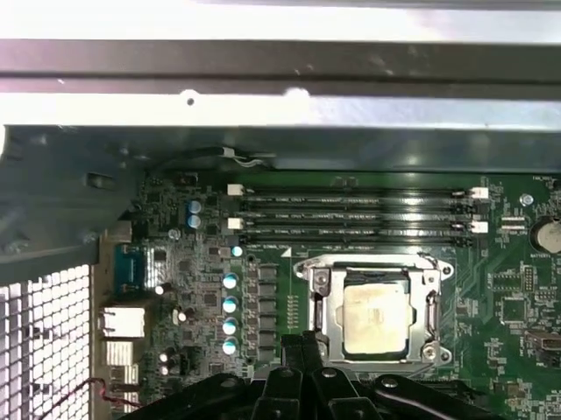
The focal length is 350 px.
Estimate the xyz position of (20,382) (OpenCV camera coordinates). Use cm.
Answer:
(-10.2, 6.7, 13.7)

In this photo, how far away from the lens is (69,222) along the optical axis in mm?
134

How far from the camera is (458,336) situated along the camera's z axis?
0.22 m

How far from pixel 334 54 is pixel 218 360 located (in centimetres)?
20.4

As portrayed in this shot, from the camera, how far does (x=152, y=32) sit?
0.241 feet

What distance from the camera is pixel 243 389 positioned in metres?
0.10

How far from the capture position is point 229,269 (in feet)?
0.73

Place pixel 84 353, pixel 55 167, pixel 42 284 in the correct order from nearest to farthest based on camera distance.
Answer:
pixel 55 167 → pixel 42 284 → pixel 84 353

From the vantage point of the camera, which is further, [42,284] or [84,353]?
[84,353]

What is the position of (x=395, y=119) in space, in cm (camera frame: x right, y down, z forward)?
(2.5, -2.0, 7.4)

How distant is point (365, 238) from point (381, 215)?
1.8 centimetres

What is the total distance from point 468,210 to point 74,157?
0.21 meters

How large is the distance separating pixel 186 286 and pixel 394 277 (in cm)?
13.2

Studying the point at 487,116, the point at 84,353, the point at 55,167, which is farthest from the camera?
the point at 84,353

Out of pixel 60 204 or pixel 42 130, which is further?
pixel 60 204

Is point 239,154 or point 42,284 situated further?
point 239,154

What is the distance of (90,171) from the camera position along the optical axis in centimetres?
13.4

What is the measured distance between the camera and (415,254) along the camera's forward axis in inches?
8.73

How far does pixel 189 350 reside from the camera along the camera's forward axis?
22.3cm

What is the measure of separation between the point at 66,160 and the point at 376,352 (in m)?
0.20

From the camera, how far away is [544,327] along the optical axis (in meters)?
0.22

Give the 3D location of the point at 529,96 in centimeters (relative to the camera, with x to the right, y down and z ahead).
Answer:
(5.4, -2.5, 7.4)

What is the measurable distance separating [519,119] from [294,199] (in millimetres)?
154
